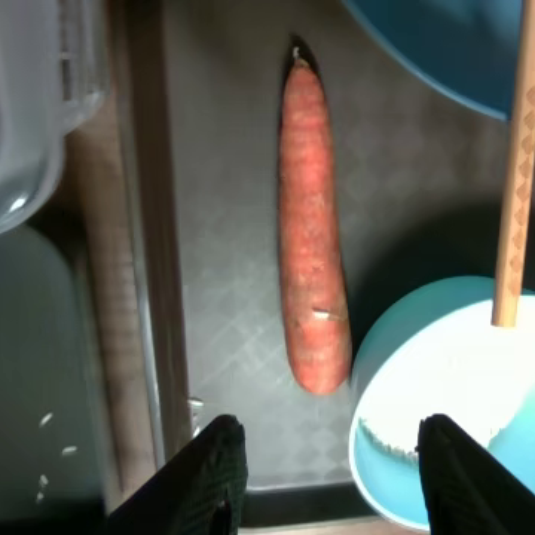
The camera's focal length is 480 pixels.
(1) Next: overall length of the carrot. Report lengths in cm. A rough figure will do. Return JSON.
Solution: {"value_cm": 13}
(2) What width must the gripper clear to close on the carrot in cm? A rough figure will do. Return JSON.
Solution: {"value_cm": 2}
